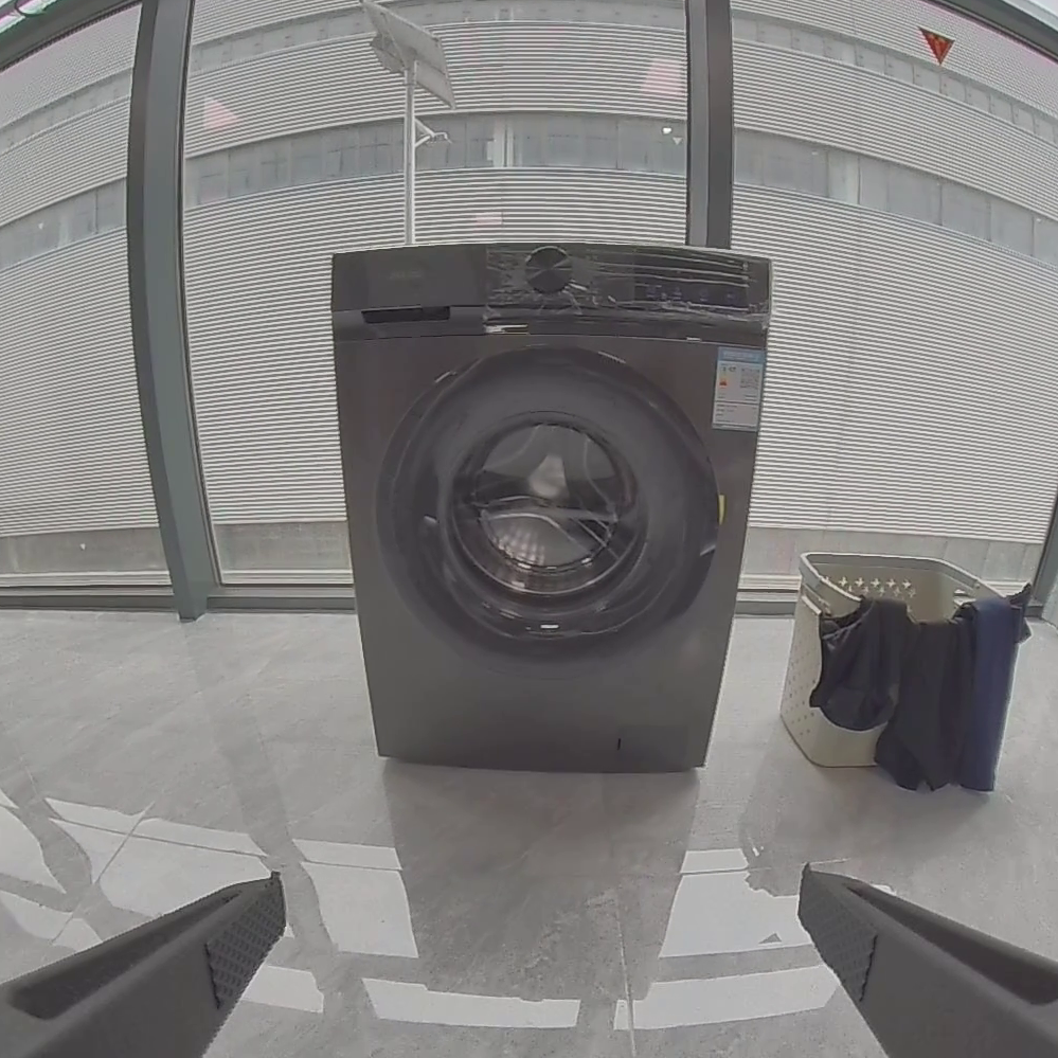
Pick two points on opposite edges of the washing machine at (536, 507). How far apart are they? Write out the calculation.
True span ~ 57.4 cm
Edge pixels: (346, 507), (748, 507)
Span in the image = 748 - 346 = 402 px
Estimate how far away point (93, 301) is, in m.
1.265
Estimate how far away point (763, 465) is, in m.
1.482
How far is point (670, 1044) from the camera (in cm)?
51.3
